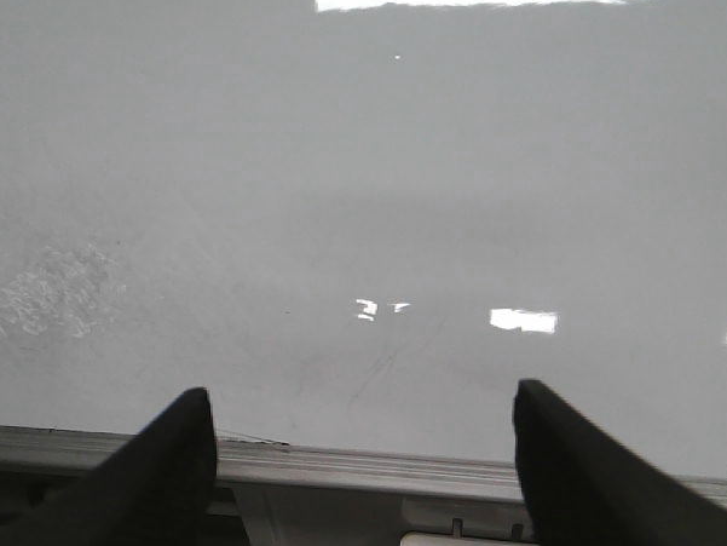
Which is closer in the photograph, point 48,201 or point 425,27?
point 425,27

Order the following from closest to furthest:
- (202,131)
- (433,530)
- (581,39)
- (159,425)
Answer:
1. (159,425)
2. (581,39)
3. (202,131)
4. (433,530)

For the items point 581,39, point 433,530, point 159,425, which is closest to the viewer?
point 159,425

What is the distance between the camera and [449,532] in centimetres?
42.1

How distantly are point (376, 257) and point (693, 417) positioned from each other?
0.170 meters

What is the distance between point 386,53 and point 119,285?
18.7 cm

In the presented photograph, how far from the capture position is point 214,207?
0.315 m

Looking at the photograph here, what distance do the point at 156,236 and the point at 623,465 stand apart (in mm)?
283

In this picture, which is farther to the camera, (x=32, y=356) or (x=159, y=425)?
(x=32, y=356)

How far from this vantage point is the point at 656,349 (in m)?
0.287

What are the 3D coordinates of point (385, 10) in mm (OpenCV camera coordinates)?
(11, -132, 297)

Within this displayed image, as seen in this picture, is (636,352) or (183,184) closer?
(636,352)

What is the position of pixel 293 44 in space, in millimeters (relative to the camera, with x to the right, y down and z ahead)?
(-36, -118, 304)

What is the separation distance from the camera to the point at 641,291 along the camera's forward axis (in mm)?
287

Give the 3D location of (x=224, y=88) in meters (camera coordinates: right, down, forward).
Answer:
(-0.073, -0.097, 0.311)

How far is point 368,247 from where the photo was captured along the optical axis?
30.4 cm

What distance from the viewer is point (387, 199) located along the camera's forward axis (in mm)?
302

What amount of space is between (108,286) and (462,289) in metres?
0.190

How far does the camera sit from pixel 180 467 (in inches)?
3.57

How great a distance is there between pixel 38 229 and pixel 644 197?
1.040 feet

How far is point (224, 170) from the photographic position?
31.3 centimetres

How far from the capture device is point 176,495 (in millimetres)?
89

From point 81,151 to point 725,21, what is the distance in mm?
329
